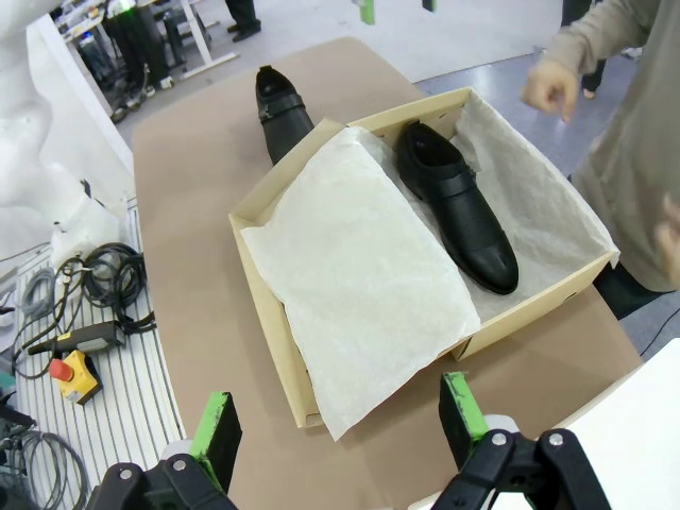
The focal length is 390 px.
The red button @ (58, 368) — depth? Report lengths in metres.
The camera is 0.604 metres from the red button @ (58, 368).
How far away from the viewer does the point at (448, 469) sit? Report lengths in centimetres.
37.9 centimetres.
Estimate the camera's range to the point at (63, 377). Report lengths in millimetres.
Approximately 605 millimetres.
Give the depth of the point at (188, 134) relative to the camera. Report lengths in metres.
The point at (188, 134) sits about 0.834 metres away.
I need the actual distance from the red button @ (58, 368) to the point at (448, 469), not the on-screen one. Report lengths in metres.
They're about 0.700 metres apart.
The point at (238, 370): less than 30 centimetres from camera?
No.
